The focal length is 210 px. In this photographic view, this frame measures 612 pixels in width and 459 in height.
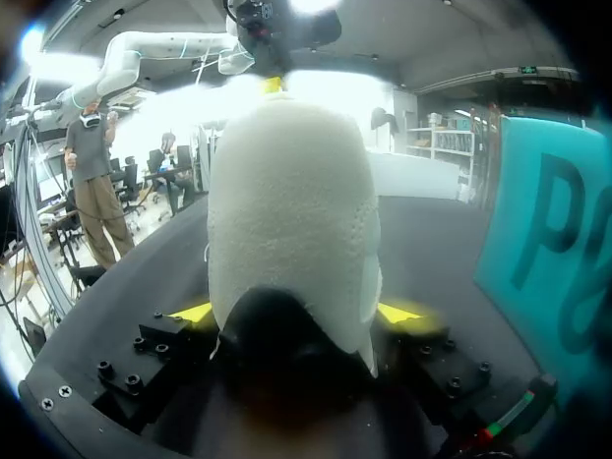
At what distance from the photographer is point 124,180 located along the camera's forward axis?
247.8cm

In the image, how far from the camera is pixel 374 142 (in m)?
4.405

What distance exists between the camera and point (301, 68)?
136.11 inches

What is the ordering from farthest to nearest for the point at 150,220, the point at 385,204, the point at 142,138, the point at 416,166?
the point at 142,138 → the point at 150,220 → the point at 416,166 → the point at 385,204

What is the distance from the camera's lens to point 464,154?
2.474 m

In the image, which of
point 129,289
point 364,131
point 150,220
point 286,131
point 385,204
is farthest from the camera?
point 364,131

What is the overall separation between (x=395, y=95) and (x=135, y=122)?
19.507 ft

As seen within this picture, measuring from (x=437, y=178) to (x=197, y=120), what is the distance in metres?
2.057

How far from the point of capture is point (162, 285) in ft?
0.497

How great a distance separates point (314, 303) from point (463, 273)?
0.192 m

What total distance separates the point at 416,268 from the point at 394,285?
41 mm

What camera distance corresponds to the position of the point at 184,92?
3.021m

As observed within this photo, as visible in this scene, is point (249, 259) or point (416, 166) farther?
point (416, 166)

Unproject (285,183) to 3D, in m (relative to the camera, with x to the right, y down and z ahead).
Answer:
(-0.006, -0.013, 0.059)

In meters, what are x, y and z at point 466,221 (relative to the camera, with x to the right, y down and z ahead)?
(0.305, -0.016, 0.306)

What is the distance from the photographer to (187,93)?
3.052 metres

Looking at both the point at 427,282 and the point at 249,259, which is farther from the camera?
the point at 427,282

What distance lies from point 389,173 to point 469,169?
3396mm

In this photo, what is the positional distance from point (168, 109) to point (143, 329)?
4.820 m

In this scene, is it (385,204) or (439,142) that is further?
(439,142)

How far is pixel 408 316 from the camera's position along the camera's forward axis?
0.266ft

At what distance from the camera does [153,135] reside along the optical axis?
10.513 ft

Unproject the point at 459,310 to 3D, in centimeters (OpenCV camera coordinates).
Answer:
(12.2, 6.3, 12.2)
